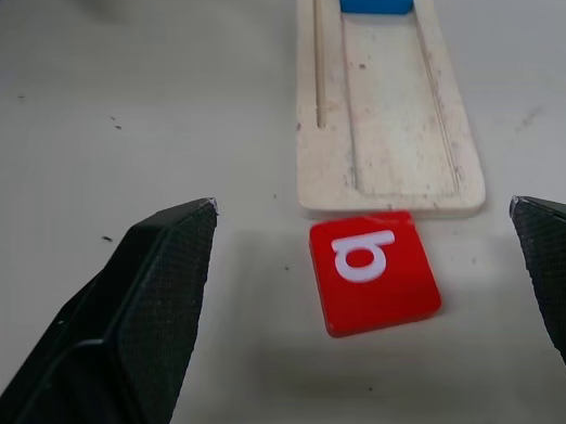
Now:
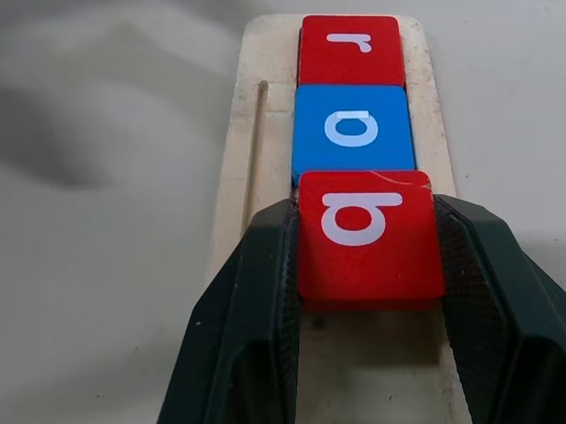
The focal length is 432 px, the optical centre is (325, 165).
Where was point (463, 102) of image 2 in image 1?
out of view
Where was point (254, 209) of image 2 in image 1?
[319, 15]
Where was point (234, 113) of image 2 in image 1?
out of view
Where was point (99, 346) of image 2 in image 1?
[239, 71]
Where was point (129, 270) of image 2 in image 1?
[249, 41]
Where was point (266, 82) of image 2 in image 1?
out of view
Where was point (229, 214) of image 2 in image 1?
[304, 17]
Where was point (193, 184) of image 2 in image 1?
[279, 6]
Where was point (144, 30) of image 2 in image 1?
out of view
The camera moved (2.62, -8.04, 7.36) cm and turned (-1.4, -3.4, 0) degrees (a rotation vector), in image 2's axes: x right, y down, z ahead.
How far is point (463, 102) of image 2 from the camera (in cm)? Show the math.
In image 1: out of view, so can't triangulate
Depth by eye ≈ 13.2 cm
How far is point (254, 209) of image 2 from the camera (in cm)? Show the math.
In image 1: (319, 15)
Lens distortion: small
Corrected for the turn = (319, 15) rotated by (1.4, 3.4, 0) degrees = (345, 3)
Shift in y = 3 - 209 = -206 px
Pixels from centre = 3 - 165 = -162 px
Depth = (focal length · move down - pixels from centre · move ahead) / shift = (432 · (-8.04) - (-162) · 7.36) / (-206) = (-3473.28 - (-1192.32)) / (-206) = -2280.96 / (-206) = 11.1 cm
